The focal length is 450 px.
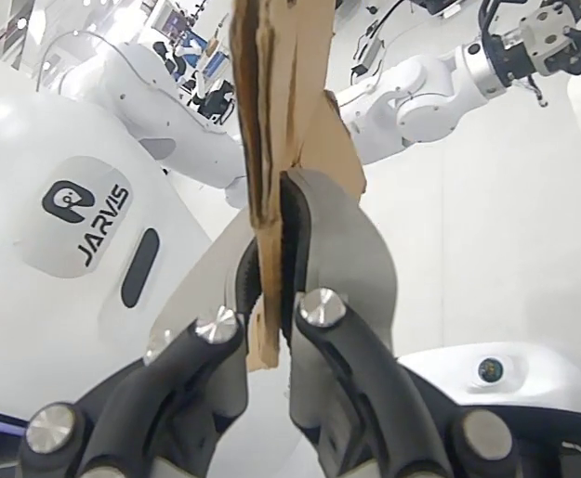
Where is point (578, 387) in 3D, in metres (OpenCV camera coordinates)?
(0.478, 0.245, 0.776)

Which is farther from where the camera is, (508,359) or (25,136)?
(508,359)

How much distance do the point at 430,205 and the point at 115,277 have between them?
1.646 metres

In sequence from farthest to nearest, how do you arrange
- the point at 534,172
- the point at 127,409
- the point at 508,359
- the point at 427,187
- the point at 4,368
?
the point at 427,187 > the point at 534,172 > the point at 508,359 > the point at 4,368 > the point at 127,409

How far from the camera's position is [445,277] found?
1566 mm

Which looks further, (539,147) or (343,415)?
(539,147)

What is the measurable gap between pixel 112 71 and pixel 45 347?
29.2 centimetres

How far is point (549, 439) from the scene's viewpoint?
0.825 m

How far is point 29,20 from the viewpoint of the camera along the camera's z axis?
489.6cm

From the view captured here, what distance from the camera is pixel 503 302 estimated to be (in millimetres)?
1353

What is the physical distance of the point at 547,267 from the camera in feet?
4.310

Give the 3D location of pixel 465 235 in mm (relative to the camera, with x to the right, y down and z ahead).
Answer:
(616, -13, 1593)

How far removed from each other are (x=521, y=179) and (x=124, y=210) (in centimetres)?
153.8

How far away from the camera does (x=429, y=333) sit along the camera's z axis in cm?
149.6

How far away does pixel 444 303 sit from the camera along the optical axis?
150.8 cm

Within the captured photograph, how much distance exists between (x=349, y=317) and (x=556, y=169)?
1.644 m

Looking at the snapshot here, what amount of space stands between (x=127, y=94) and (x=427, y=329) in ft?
4.290

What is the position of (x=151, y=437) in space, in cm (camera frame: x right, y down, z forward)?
(-2.1, 3.1, 7.0)

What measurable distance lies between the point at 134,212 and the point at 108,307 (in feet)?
0.254

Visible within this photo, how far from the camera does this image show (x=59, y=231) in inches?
11.37

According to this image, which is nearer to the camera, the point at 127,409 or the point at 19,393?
the point at 127,409

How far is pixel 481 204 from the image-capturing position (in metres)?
1.620

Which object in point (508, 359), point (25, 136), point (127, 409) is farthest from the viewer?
point (508, 359)
